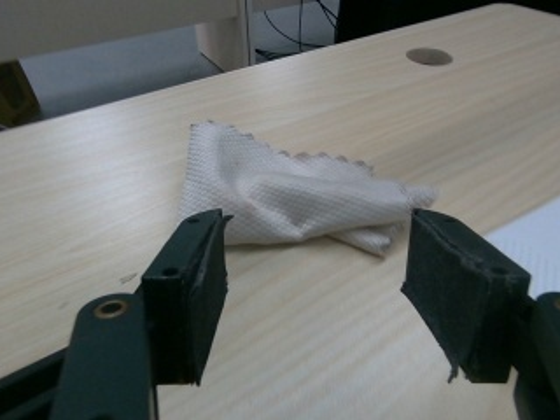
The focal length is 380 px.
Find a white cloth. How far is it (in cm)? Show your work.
Position in the image: (298, 196)
Edges: (186, 173), (397, 231)
Size in the image = sqrt((397 - 186)^2 + (231 - 173)^2) = 219 px
Real size: about 12.7 cm
Distance = focal length * real size / size in the image = 380 * 12.7 / 219 = 22.0 cm
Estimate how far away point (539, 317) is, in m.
0.064
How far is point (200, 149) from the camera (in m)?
0.227
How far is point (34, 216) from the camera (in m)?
0.241
